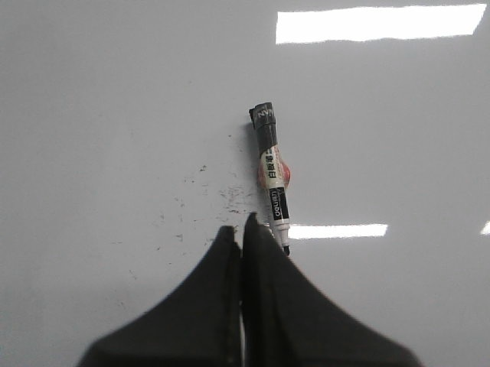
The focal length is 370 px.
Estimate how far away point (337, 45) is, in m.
0.386
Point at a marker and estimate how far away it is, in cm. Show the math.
Pixel: (274, 173)
Edges: (260, 181), (289, 177)
Apparent size = sqrt((289 - 260)**2 + (181 - 177)**2) = 29 px
Actual size ~ 2.8 cm
Depth = focal length * actual size / apparent size = 370 * 2.8 / 29 = 35.7 cm
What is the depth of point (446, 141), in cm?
36.8
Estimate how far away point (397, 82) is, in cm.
37.9
